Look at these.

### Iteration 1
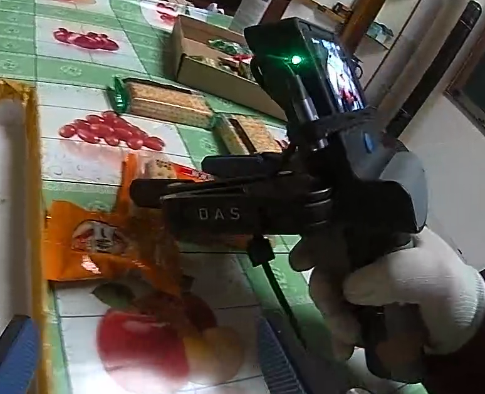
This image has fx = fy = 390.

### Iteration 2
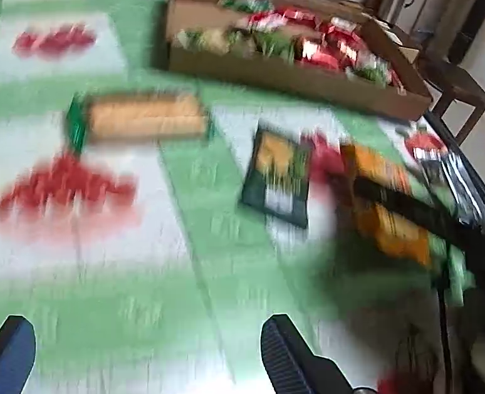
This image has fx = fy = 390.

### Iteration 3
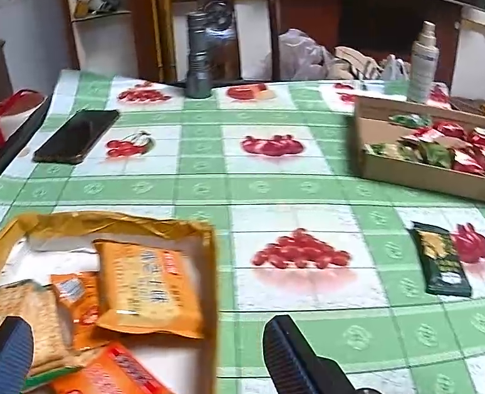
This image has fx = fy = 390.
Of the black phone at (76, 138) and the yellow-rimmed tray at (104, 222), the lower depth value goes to the yellow-rimmed tray.
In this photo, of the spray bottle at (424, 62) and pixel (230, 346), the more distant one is the spray bottle at (424, 62).
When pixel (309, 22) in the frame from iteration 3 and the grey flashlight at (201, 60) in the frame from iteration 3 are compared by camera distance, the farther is pixel (309, 22) in the frame from iteration 3.
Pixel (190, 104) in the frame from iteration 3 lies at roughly 64.6 cm from the camera.
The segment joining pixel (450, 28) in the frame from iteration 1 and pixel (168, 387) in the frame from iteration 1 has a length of 314.3 cm.
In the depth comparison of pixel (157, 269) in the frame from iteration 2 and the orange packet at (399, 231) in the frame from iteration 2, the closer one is pixel (157, 269) in the frame from iteration 2.
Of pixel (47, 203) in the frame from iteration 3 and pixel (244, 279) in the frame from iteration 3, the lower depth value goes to pixel (244, 279) in the frame from iteration 3.
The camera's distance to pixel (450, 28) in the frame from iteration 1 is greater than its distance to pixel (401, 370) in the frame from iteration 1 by 224.0 cm.
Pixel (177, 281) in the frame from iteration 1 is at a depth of 23.5 cm.
